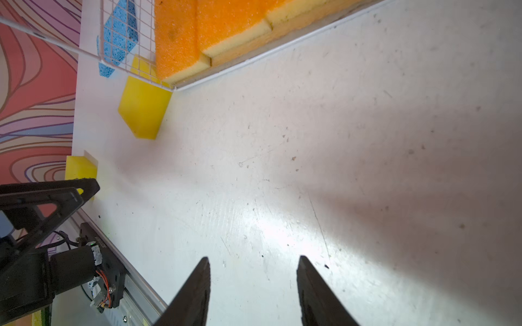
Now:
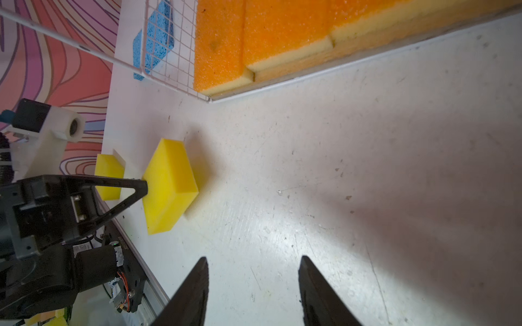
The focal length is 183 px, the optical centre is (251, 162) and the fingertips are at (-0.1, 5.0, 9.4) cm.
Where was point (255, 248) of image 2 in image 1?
[223, 218]
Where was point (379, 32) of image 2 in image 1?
[303, 14]
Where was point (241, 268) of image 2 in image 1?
[212, 239]
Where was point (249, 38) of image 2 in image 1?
[201, 25]
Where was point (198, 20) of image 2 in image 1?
[156, 11]
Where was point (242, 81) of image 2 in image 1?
[200, 66]
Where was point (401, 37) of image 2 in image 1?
[320, 18]
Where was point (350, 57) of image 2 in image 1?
[285, 38]
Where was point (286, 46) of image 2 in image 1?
[231, 31]
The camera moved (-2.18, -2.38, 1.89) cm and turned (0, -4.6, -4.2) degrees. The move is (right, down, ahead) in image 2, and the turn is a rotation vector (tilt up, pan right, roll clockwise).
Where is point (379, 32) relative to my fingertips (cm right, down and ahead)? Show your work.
In image 1: (303, 14)
Lens distortion: small
With the camera's turn undone = (303, 14) rotated by (0, 4.6, 4.2) degrees = (330, 15)
Parallax in x = 330 - 379 = -49 px
Pixels from centre = 330 - 251 = 79 px
Depth = (focal length × move right - pixels from centre × move ahead) / parallax = (183 × (-2.18) - 79 × 1.89) / (-49) = (-398.94 - 149.31) / (-49) = -548.25 / (-49) = 11.2 cm
Right of the camera ≈ 7.9 cm
Down from the camera ≈ -7.5 cm
Offset = (right, down, depth) - fingertips = (7.9, -7.5, 11.2) - (-0.1, 5.0, 9.4) = (8.0, -12.5, 1.8) cm
Between the fingers? no
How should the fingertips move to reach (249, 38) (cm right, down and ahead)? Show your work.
In image 1: (201, 25)
Lens distortion: small
With the camera's turn undone = (201, 25) rotated by (0, 4.6, 4.2) degrees = (226, 25)
Parallax in x = 226 - 249 = -23 px
Pixels from centre = 226 - 251 = -25 px
Depth = (focal length × move right - pixels from centre × move ahead) / parallax = (183 × (-2.18) - (-25) × 1.89) / (-23) = (-398.94 - (-47.25)) / (-23) = -351.69 / (-23) = 15.3 cm
Right of the camera ≈ -0.1 cm
Down from the camera ≈ -9.7 cm
Offset = (right, down, depth) - fingertips = (-0.1, -9.7, 15.3) - (-0.1, 5.0, 9.4) = (0.0, -14.7, 5.9) cm
Between the fingers? no
